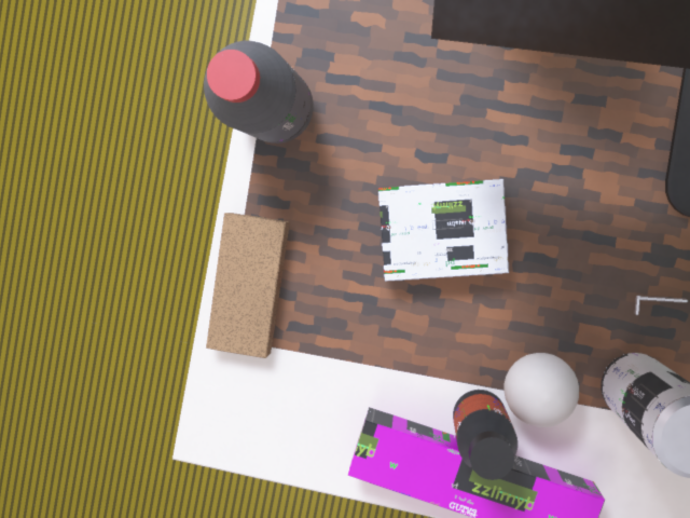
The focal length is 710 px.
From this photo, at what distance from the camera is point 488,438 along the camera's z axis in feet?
1.573

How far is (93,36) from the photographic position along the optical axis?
150.7 cm

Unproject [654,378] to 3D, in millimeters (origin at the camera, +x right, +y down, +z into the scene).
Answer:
(215, 83, 483)

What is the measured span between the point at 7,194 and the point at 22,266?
0.156m

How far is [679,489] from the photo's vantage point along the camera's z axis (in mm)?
567

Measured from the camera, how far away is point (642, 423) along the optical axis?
45.8 cm

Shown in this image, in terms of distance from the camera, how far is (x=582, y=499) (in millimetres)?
538

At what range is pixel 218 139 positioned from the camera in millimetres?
1498

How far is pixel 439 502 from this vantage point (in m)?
0.549

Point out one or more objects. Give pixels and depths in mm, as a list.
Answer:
- can (671, 416): 431 mm
- bottle (484, 434): 488 mm
- hex key (656, 299): 553 mm
- box (443, 230): 541 mm

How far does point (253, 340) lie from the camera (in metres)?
0.570

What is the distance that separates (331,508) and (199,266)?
1.954ft

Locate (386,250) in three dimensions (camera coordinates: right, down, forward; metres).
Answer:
(0.032, -0.006, 0.547)

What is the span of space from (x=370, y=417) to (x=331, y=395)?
0.044 metres

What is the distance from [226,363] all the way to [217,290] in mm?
67
